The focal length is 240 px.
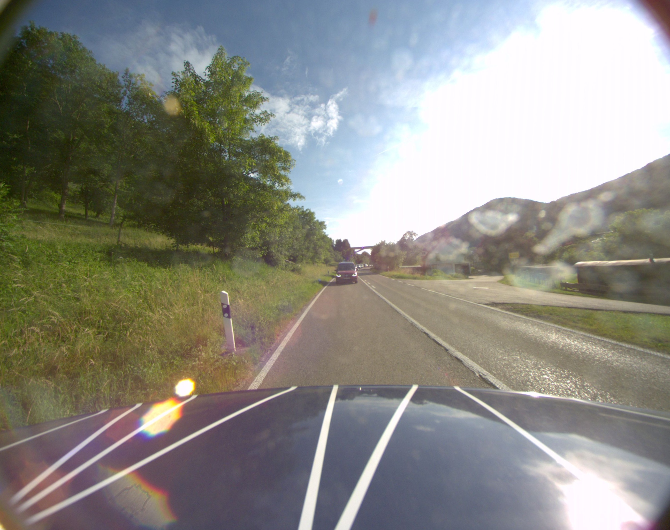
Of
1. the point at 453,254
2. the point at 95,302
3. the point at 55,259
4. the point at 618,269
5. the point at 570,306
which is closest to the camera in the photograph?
the point at 95,302

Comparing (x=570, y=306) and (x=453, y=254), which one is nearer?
(x=570, y=306)

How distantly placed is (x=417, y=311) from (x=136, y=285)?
8.92m

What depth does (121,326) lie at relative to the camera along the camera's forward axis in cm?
449

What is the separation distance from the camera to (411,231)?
43665 mm

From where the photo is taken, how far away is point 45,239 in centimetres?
813

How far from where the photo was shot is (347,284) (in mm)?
19348

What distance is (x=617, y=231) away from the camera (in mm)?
30076

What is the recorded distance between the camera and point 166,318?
5.55 metres

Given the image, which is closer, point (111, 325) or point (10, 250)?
point (111, 325)

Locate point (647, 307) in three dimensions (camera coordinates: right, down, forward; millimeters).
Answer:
(12678, 1629, 9599)

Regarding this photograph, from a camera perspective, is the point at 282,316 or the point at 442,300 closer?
the point at 282,316

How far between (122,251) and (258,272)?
684 cm

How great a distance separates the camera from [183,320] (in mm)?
4676

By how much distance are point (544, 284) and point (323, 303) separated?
69.6 feet

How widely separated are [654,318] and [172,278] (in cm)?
1668

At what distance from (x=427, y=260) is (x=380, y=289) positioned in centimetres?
4622

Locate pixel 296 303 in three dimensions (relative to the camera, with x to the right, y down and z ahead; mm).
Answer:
(-1648, 1470, 9739)

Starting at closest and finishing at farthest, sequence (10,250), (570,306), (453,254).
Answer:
(10,250) < (570,306) < (453,254)

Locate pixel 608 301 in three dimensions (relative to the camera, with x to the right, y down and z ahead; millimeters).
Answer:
(13089, 1617, 11322)

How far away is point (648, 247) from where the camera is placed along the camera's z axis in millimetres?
26991

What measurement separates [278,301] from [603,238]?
4580 centimetres

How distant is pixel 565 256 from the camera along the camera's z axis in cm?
4742
